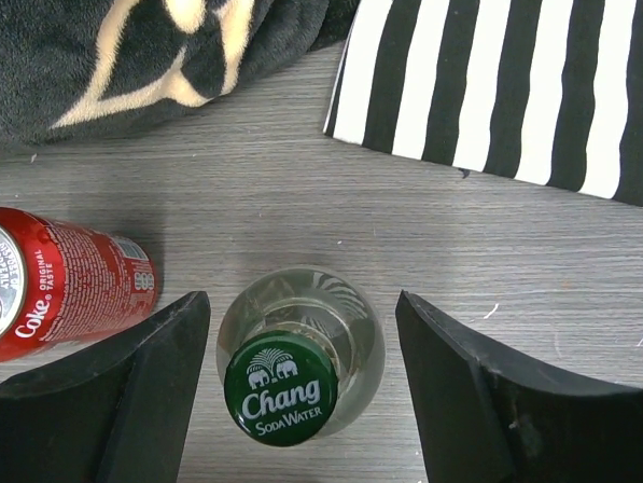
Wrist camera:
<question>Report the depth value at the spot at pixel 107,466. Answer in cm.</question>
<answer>about 7.6 cm</answer>
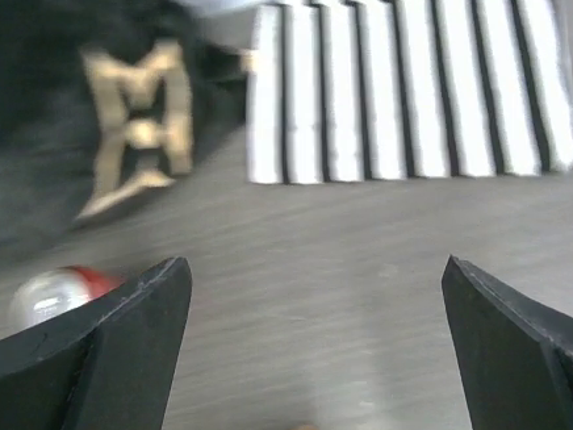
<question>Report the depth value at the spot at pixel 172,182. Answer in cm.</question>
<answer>about 47.6 cm</answer>
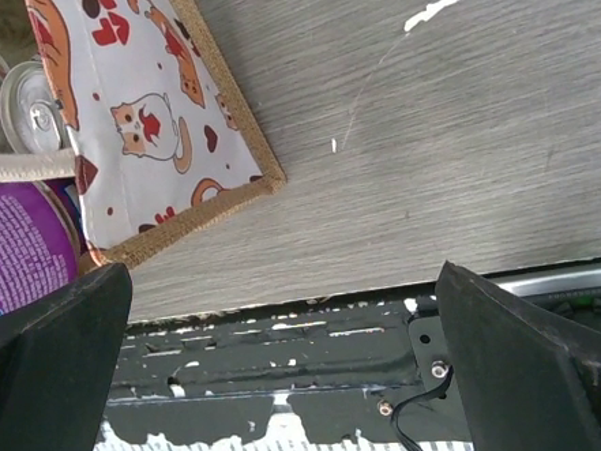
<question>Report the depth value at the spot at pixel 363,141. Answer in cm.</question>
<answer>about 31.6 cm</answer>
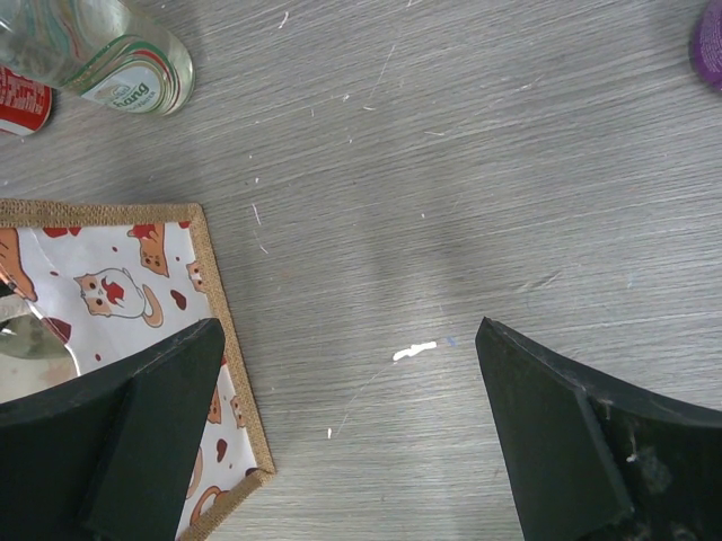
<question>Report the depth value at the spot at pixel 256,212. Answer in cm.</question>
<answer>about 32.8 cm</answer>
